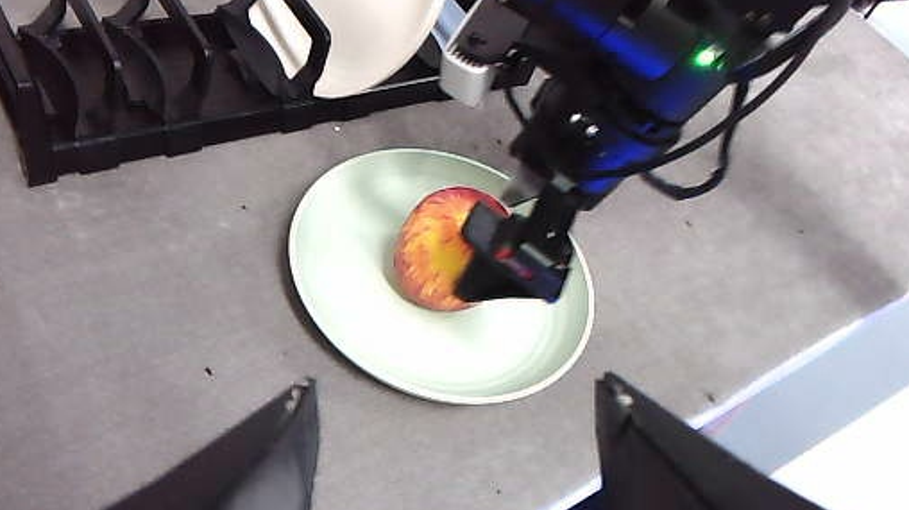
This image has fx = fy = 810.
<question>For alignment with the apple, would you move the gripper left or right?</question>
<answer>Left.</answer>
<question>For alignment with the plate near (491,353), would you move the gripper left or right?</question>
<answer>Right.</answer>
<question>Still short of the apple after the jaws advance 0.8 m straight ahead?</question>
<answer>No.</answer>
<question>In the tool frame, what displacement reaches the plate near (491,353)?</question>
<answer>0.019 m to the right, 0.171 m down, 0.340 m forward.</answer>
